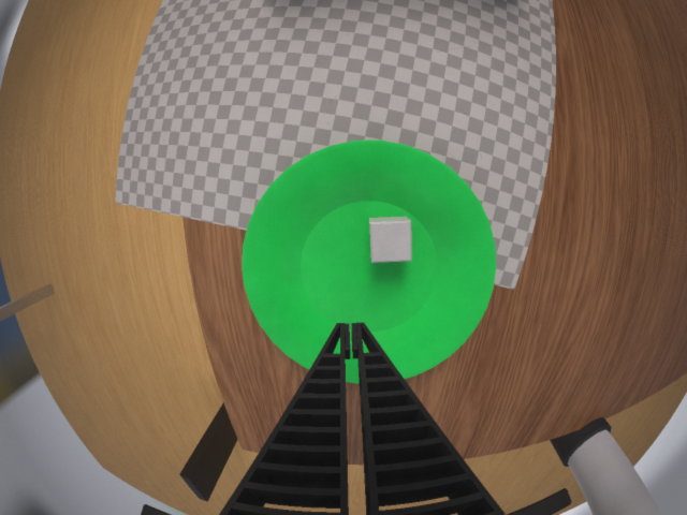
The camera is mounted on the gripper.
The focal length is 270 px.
from the fingertips, is the block under 0.9in away
(1) No
(2) Yes
Answer:
1
In the gripper frame, how far must I translate up or down so I'm aligned with point (583, 94)?
(1) 5.5in up
(2) 5.5in down
Answer:
1
camera to the plate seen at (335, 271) distance pls
(1) 1.6in
(2) 2.6in
(3) 7.1in
(4) 4.3in
Answer:
3
how about point (357, 420), up or down from the gripper axis in the gripper cam?
(1) down
(2) up
Answer:
1
How far laterally do the gripper fingers have to travel to be aligned with the plate (inches)?
Answer:
0.3in left.
Point (357, 420) sideways from the fingers: how far (inches)?
Answer:
0.4in right.
From where this photo was taken, how far away is point (357, 420)?
(1) 8.7in
(2) 17.4in
Answer:
1
Lateral offset direction of point (583, 94) relative to the TCP: left or right?
(1) left
(2) right
Answer:
2
